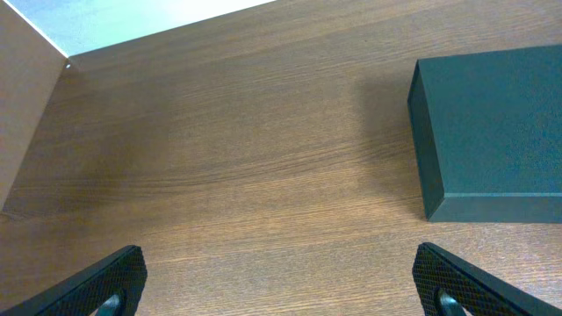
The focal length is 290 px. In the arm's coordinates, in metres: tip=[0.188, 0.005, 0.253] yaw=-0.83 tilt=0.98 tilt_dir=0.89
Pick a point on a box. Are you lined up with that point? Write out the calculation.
Box: at (485, 97)
Going straight down, the gripper lands at: (332, 301)
Error right in the picture ≈ 0.185 m
Error up in the picture ≈ 0.191 m
Picture right, in the arm's axes = (cos(yaw), sin(yaw)) = (cos(-0.83), sin(-0.83)) = (0.675, -0.738)
Picture up, in the arm's axes = (-sin(yaw), cos(yaw)) = (0.738, 0.675)
Move = error right × picture right + error up × picture up = 0.185 × (0.675, -0.738) + 0.191 × (0.738, 0.675) = (0.266, -0.008) m
Goal = tip + move = (0.188, 0.005) + (0.266, -0.008) = (0.454, -0.003) m
Length of the move = √(0.266² + (-0.008)²) = 0.266 m
Lined up (within 0.02 m)? 0.266 ≥ 0.02, so no
